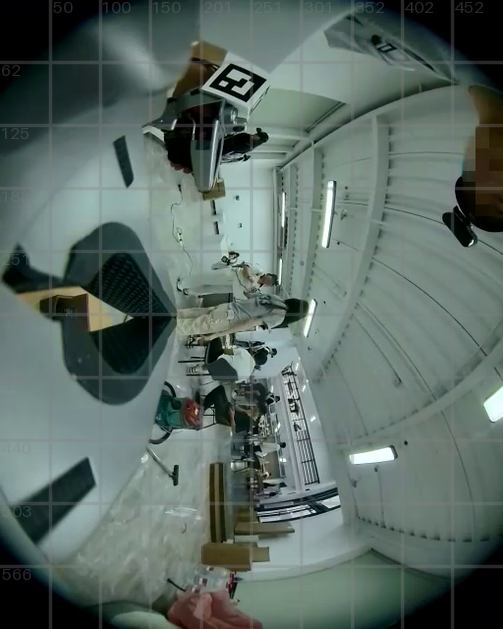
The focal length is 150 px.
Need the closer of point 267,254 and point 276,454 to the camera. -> Point 276,454.
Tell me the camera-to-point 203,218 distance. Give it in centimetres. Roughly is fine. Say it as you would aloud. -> Three hundred seventy-two centimetres.
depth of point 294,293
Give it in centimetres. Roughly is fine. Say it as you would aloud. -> Five hundred forty-seven centimetres.
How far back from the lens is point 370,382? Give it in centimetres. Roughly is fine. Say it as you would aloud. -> One hundred eighty-eight centimetres.
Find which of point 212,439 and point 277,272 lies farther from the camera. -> Point 277,272.
